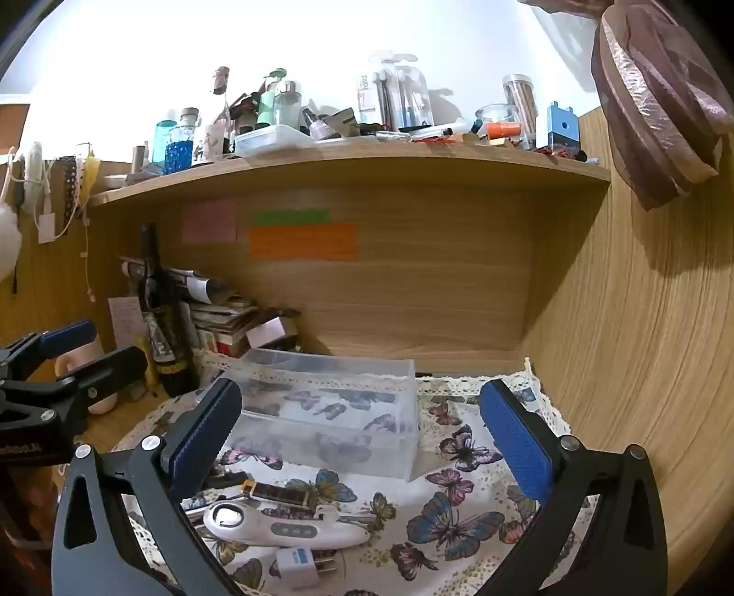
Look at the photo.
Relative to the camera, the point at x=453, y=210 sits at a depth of 44.1 centimetres.
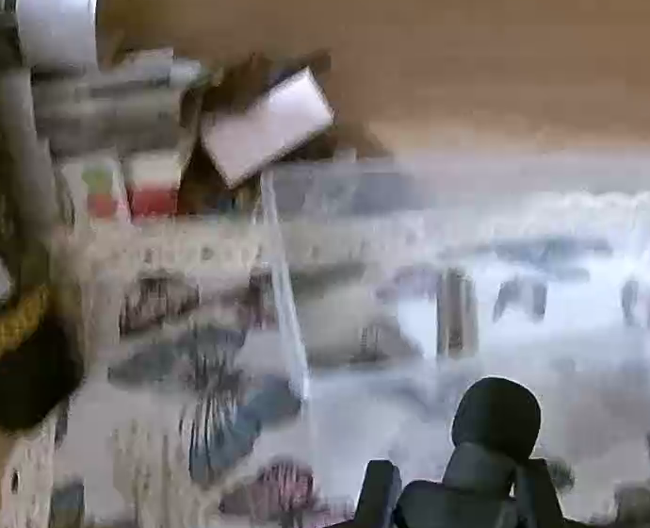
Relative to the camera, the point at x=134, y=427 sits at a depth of 25.1 centimetres.
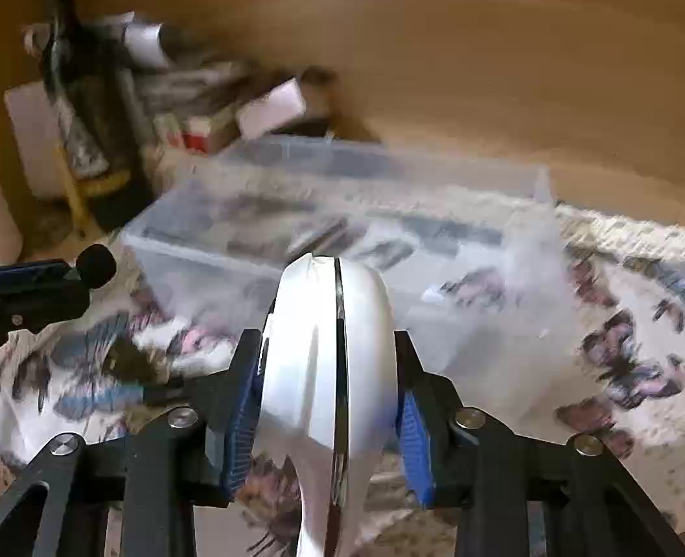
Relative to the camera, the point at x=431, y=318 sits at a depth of 17.7 centimetres.
